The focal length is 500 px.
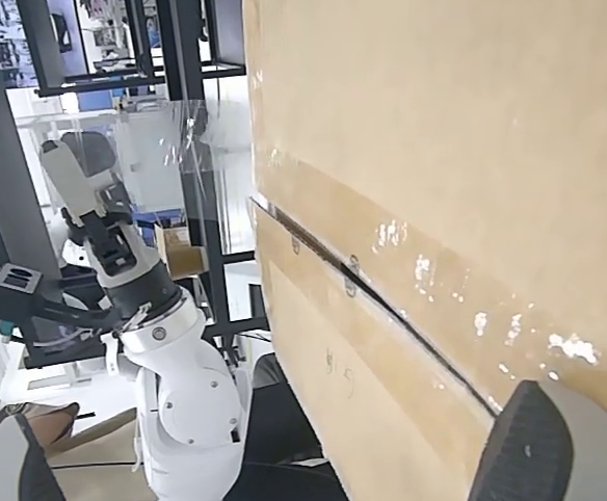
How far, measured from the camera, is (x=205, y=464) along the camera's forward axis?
459mm

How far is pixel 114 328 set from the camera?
43.6cm

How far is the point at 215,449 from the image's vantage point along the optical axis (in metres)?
0.456

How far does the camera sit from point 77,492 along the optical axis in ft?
2.659

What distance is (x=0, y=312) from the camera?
39.8 centimetres

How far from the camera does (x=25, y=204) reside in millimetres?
949

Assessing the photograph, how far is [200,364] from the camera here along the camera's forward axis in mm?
435

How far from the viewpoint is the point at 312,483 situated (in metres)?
0.826

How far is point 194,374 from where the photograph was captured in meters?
0.430
